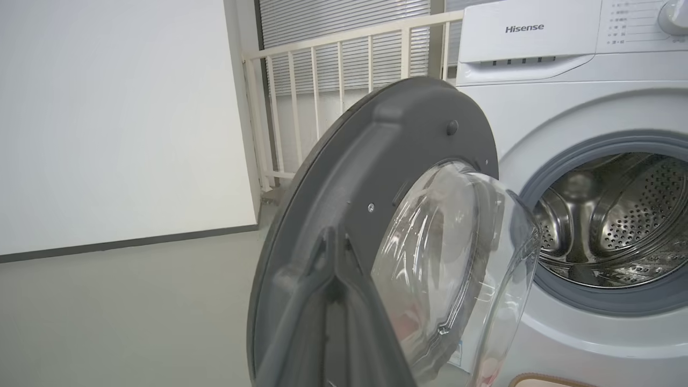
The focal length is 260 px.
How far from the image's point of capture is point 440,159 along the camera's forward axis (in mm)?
267

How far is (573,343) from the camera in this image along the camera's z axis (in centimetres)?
48.5

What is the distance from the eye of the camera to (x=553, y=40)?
0.378 meters

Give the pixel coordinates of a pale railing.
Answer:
(341,77)

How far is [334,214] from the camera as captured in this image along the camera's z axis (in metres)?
0.188

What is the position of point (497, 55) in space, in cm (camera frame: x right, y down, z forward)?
(25.0, -21.4, 41.7)

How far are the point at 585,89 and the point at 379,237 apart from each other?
41.7 cm

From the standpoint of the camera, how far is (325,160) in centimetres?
19.5

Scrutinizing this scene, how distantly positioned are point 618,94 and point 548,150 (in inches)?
4.70

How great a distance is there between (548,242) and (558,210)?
10.3 cm

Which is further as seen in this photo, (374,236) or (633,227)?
(633,227)

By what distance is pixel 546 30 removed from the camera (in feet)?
1.243

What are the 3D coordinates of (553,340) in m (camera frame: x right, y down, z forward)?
(0.414, 0.300, 0.498)

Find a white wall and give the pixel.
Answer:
(107,118)

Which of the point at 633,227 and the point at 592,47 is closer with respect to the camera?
the point at 592,47

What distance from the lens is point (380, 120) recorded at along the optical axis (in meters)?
0.215

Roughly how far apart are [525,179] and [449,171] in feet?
1.003

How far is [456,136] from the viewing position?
0.941 ft

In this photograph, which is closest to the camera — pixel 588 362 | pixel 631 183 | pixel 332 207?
pixel 332 207
